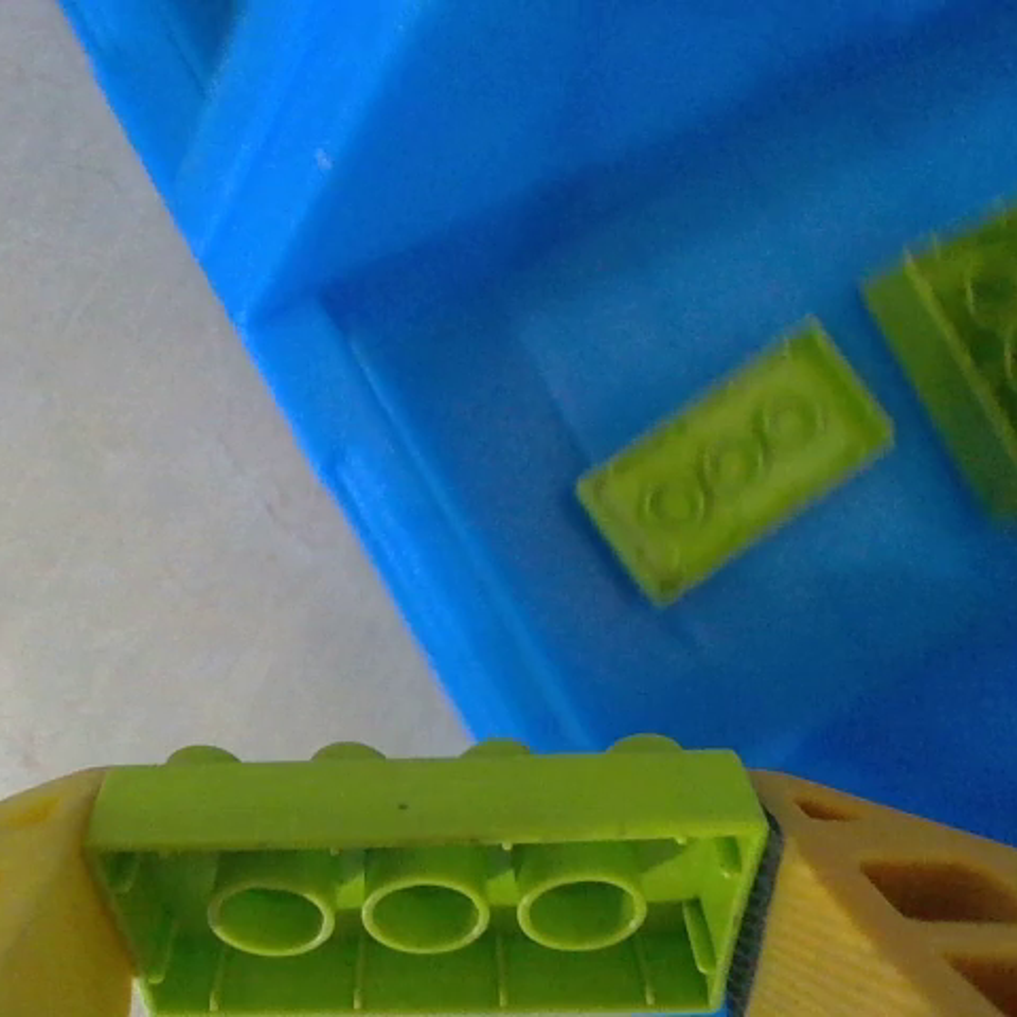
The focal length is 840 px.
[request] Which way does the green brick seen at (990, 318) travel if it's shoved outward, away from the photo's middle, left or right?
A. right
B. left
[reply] A. right
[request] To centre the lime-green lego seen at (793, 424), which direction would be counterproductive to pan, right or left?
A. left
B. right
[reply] A. left
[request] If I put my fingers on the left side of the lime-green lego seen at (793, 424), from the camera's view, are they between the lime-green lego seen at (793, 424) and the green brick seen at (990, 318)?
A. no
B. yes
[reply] A. no
